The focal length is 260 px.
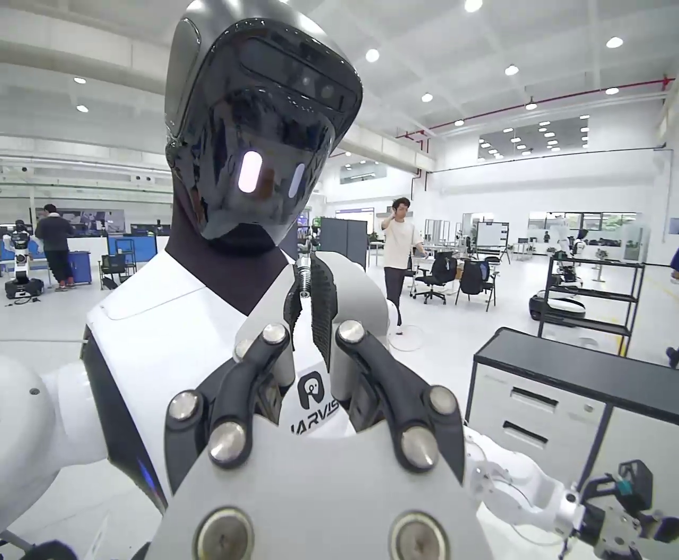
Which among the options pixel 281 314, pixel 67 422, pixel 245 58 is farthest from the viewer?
pixel 67 422

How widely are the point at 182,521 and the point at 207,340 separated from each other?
207 millimetres

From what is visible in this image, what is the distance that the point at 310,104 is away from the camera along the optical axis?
0.703 feet

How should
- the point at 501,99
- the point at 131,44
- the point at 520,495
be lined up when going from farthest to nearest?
the point at 501,99
the point at 131,44
the point at 520,495

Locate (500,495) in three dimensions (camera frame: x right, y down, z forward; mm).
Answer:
(285, 371, 385)

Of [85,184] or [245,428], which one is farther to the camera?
[85,184]

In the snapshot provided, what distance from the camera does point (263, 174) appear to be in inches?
9.44

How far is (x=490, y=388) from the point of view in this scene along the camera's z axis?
82.8 cm

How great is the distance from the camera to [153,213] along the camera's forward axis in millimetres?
5874

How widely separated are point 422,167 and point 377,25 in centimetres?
403.7

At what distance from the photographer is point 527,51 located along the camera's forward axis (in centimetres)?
351.4

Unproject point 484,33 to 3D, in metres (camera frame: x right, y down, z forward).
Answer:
(2.215, -3.352, 3.299)

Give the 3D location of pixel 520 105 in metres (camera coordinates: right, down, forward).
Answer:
(3.961, -3.383, 4.908)

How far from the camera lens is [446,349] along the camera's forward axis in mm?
2687

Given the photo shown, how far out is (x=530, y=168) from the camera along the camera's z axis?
5621 millimetres

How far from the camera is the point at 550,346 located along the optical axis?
0.911 m

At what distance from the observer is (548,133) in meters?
5.311

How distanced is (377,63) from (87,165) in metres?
6.032

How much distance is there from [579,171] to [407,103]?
12.971ft

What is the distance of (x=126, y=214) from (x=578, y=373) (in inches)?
289.38

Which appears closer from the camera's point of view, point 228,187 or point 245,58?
point 245,58

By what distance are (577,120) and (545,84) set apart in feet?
4.882

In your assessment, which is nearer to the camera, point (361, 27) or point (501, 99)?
point (361, 27)
